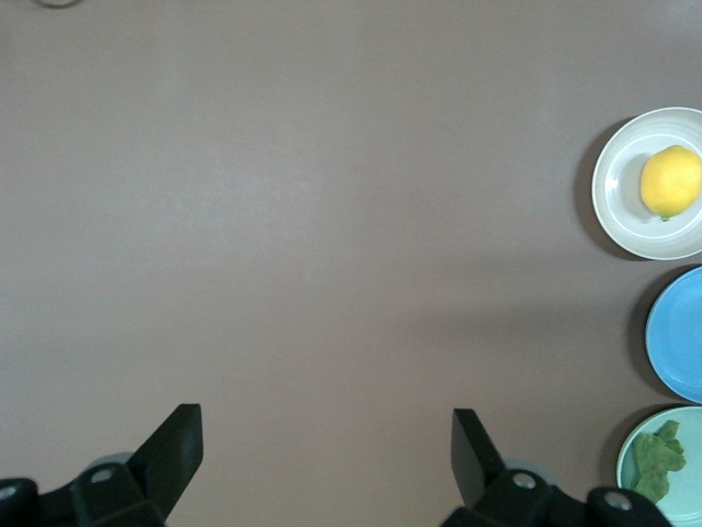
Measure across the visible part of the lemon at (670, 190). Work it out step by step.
Physical size ≈ 9.0 cm
Endpoints: (670, 146), (670, 217)
Size in the image = 217 − 146 = 71 px
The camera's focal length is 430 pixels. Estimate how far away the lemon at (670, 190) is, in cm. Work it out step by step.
Distance from the camera = focal length × physical size / size in the image = 430 × 9.0 / 71 = 54.5 cm
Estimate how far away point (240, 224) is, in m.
0.607
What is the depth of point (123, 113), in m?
0.597
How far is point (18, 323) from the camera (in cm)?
63.4
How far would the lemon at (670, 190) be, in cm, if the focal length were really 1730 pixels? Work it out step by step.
Distance from the camera = focal length × physical size / size in the image = 1730 × 9.0 / 71 = 219.3 cm
